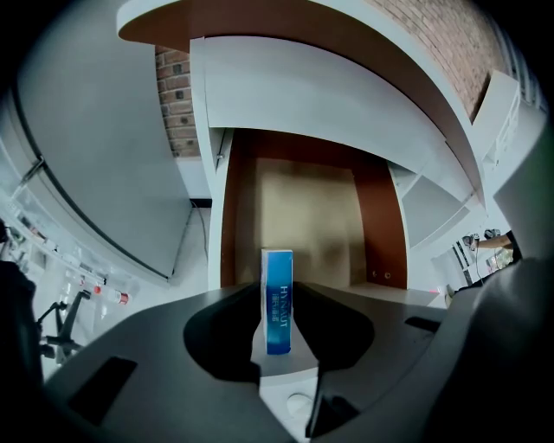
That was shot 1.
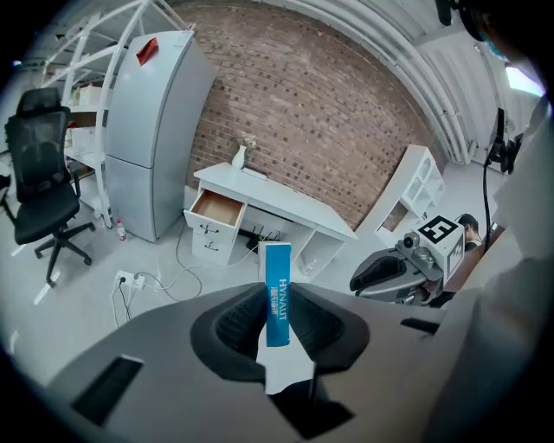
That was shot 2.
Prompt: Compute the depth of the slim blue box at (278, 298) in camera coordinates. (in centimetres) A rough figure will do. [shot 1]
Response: 9 cm, roughly.

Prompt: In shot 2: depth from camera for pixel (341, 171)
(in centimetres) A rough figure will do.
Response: Looks like 138 cm.

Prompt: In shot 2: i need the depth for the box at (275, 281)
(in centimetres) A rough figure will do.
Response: Somewhere near 10 cm.

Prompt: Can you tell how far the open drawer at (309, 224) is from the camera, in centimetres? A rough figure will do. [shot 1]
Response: 25 cm.

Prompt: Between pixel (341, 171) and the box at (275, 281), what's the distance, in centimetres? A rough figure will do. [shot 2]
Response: 161 cm or so.

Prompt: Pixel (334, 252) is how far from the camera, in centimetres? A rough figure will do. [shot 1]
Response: 25 cm from the camera.

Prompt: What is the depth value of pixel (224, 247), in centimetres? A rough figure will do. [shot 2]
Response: 103 cm.

